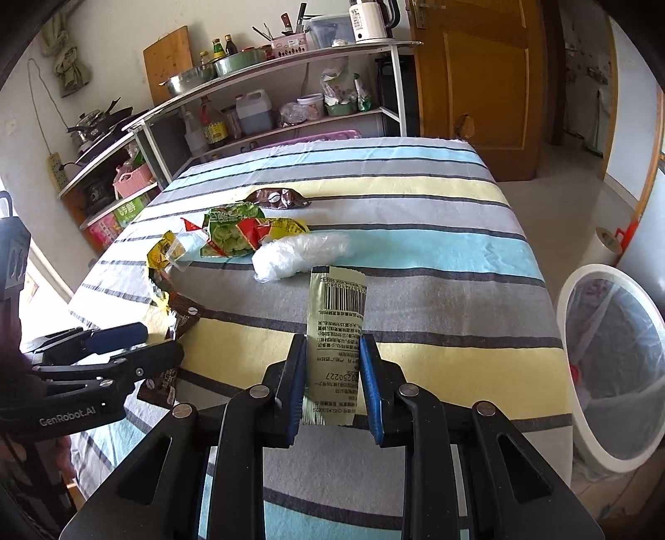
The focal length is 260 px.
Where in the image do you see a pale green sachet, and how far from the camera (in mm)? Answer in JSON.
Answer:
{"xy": [337, 332], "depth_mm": 119}

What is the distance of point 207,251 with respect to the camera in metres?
0.204

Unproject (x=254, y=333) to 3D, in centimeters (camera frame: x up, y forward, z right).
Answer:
(-3.7, 16.4, -5.1)

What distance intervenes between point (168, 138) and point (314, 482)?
1.315 m

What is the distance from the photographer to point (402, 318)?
0.497ft

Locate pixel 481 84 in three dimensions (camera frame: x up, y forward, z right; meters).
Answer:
(0.889, 0.752, 0.685)

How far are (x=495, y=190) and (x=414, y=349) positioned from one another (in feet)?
0.708

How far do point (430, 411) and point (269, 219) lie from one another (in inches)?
7.11

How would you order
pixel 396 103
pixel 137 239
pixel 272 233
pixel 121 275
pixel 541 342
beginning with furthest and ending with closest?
pixel 396 103
pixel 137 239
pixel 121 275
pixel 272 233
pixel 541 342

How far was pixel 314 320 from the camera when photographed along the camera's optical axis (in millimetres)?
121

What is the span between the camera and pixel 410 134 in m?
1.021

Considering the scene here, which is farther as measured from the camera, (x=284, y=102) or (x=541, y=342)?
(x=284, y=102)

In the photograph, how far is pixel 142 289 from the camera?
22.4 centimetres

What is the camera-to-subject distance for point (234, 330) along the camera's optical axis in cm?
16.8

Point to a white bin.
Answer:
(582,436)

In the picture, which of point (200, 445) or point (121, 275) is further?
point (121, 275)

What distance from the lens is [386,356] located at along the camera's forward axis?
0.453 ft

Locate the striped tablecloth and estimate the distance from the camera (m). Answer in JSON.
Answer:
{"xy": [437, 249], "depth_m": 0.184}

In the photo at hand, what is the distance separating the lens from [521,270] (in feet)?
0.509

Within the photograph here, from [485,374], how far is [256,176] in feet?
1.212
